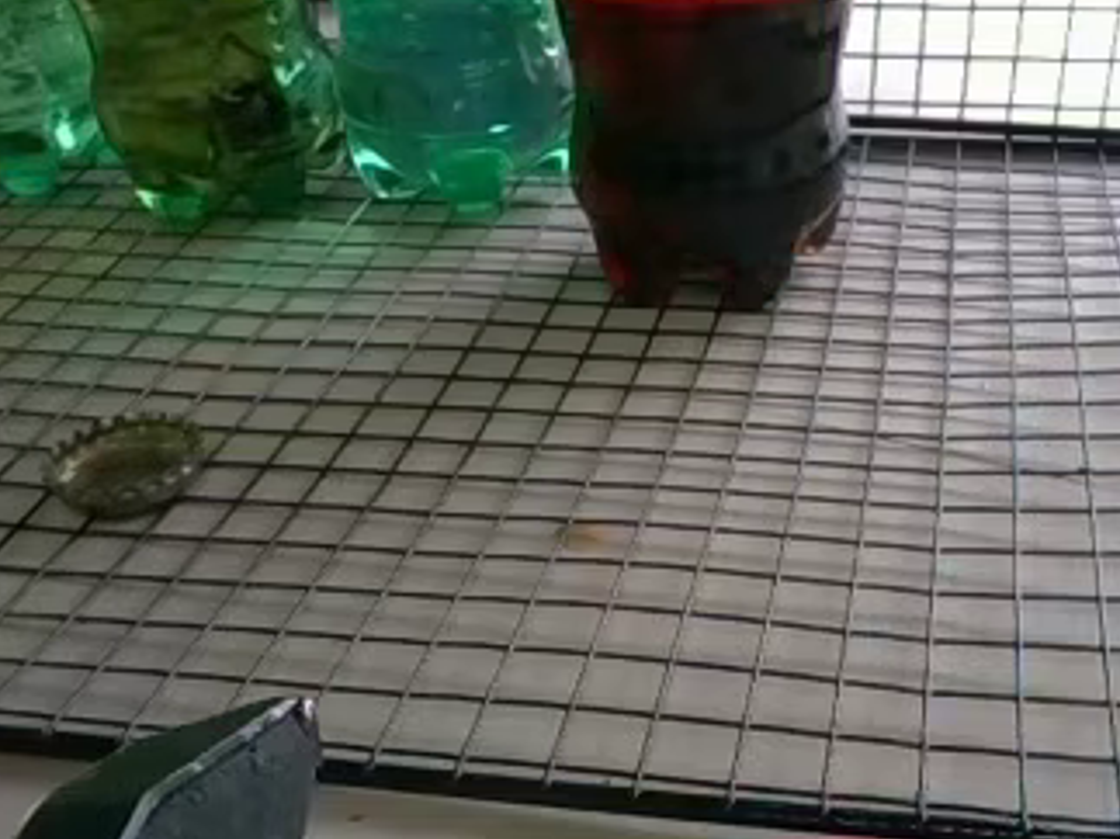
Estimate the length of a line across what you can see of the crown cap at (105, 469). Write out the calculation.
Physical span: about 2.9 cm
Edge pixels: (46, 469), (199, 469)
Span in the image = 199 - 46 = 153 px
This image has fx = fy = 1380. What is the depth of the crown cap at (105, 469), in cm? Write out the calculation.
Depth = focal length * physical span / span in the image = 1380 * 2.9 / 153 = 26.2 cm
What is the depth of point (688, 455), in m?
0.26
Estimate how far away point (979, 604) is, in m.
0.21
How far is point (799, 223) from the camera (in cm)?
29.5
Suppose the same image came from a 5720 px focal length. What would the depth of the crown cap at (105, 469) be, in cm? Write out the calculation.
Depth = focal length * physical span / span in the image = 5720 * 2.9 / 153 = 108.4 cm
